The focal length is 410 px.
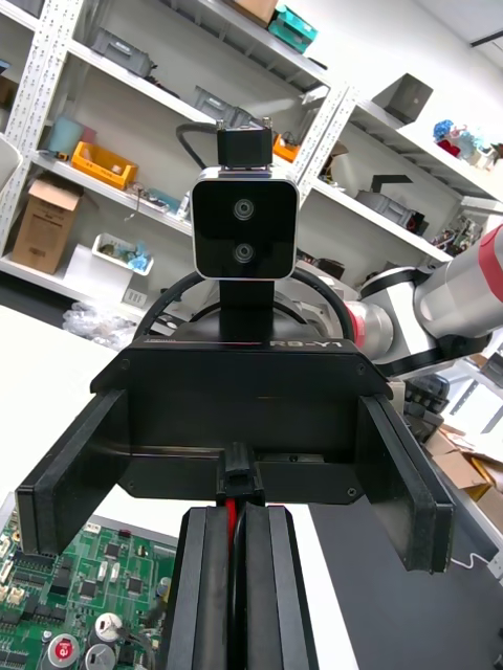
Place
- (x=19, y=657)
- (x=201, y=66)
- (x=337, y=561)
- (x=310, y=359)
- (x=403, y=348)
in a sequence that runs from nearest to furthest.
(x=310, y=359), (x=19, y=657), (x=403, y=348), (x=337, y=561), (x=201, y=66)

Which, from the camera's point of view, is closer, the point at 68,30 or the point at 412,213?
the point at 68,30

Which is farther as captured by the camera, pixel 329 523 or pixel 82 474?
pixel 329 523

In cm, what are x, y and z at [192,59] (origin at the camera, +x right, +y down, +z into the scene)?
(-30.1, -148.7, 220.1)

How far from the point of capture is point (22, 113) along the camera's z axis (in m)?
1.96

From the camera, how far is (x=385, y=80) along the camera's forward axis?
2408 mm

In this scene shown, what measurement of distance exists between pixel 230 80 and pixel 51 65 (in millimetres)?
906

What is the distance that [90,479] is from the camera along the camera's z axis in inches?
5.04

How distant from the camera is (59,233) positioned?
2.25 meters

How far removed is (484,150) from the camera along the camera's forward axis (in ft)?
7.71

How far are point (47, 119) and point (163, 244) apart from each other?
0.89 m

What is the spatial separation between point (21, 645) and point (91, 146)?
2430mm

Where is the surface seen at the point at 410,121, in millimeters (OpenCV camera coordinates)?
(855, -1118, 2149)

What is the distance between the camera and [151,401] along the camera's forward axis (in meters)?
0.16

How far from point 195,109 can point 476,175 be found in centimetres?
163.6

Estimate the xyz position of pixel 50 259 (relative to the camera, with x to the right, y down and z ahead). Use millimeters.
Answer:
(-1110, -420, 2305)

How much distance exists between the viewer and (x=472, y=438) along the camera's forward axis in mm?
2959

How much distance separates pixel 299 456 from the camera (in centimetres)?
15.4

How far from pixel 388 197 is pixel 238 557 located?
8.595 feet

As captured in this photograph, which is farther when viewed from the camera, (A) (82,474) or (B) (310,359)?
(B) (310,359)

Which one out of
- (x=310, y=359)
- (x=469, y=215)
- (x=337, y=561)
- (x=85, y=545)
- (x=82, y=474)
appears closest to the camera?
(x=82, y=474)

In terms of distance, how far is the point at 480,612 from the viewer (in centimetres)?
186.3

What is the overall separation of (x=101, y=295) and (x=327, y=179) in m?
1.49
